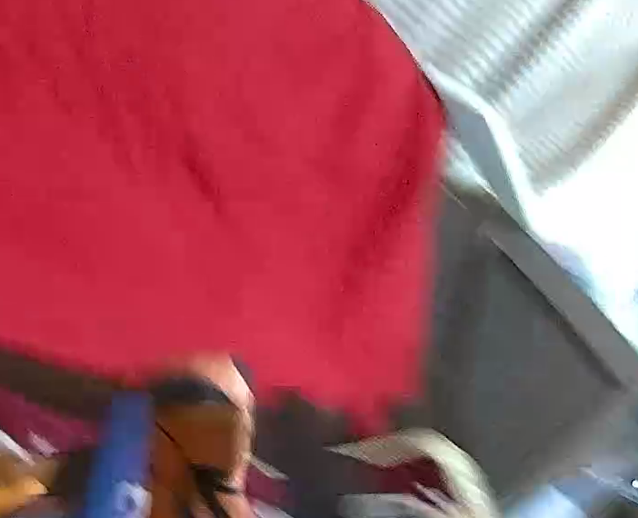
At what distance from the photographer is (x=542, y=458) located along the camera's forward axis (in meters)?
0.91

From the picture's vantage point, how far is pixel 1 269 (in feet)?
1.32

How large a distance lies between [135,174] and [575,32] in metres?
1.03

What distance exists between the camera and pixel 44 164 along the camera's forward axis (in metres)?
0.42

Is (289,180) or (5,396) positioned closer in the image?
(5,396)

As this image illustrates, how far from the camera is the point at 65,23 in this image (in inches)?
16.29

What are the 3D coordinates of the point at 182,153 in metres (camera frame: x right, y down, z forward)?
(-0.127, -0.100, 0.509)

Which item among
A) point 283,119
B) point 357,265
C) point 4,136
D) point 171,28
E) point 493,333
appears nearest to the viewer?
point 4,136

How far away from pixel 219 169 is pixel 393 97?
27.3cm

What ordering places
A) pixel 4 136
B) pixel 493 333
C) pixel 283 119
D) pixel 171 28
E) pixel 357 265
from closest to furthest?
pixel 4 136
pixel 171 28
pixel 283 119
pixel 357 265
pixel 493 333

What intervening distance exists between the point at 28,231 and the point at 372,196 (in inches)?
16.30

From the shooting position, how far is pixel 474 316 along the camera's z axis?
1061 mm

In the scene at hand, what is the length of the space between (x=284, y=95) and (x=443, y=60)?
542mm

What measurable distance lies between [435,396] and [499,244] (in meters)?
0.32

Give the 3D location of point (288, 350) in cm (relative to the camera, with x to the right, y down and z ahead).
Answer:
(-3.3, 10.3, 62.9)

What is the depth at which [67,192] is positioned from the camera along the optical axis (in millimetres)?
437

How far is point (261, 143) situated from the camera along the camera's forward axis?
0.57 meters

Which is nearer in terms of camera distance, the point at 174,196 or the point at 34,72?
the point at 34,72

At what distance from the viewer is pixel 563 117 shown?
1232 mm

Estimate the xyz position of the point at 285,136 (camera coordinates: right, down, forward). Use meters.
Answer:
(-0.033, -0.131, 0.592)

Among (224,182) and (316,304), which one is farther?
(316,304)

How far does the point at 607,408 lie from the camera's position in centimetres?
87.1

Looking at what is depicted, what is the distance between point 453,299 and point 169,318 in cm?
70.8
